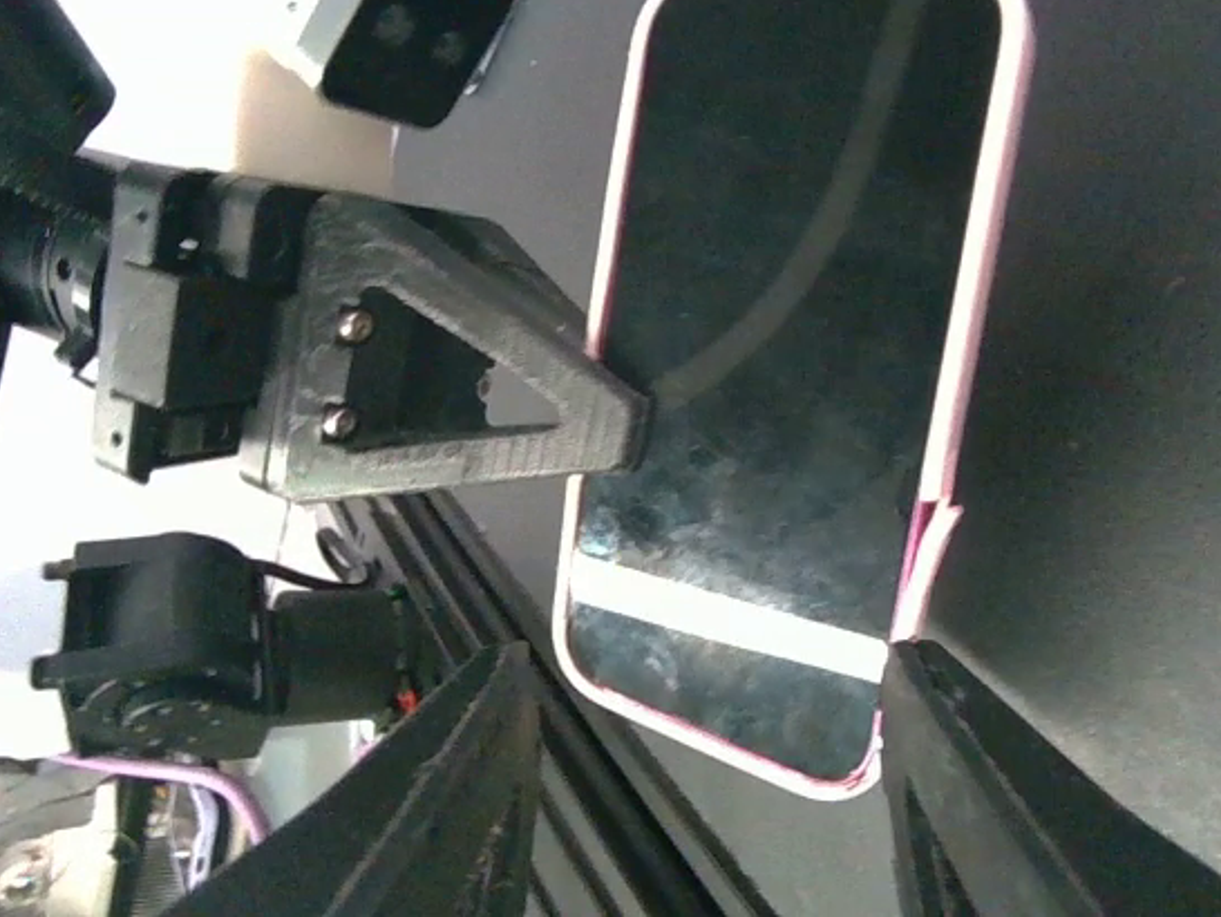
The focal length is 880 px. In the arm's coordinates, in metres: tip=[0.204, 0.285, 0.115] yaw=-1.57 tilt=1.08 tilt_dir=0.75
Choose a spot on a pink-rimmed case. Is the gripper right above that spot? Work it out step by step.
Pink-rimmed case: pixel (933, 520)
Spot straight below the gripper: (1175, 650)
Gap right in the picture ~ -0.012 m
Gap up in the picture ~ 0.022 m
Picture right, in the arm's axes = (cos(yaw), sin(yaw)) = (cos(-1.57), sin(-1.57)) = (0.001, -1.000)
Picture up, in the arm's axes = (-sin(yaw), cos(yaw)) = (1.000, 0.001)
Move = gap right * picture right + gap up * picture up = -0.012 * (0.001, -1.000) + 0.022 * (1.000, 0.001) = (0.022, 0.012) m
Goal = tip + move = (0.204, 0.285) + (0.022, 0.012) = (0.226, 0.297) m
Length of the move = sqrt(0.022**2 + 0.012**2) = 0.025 m
Lined up (within 0.02 m)? 0.025 >= 0.02, so no
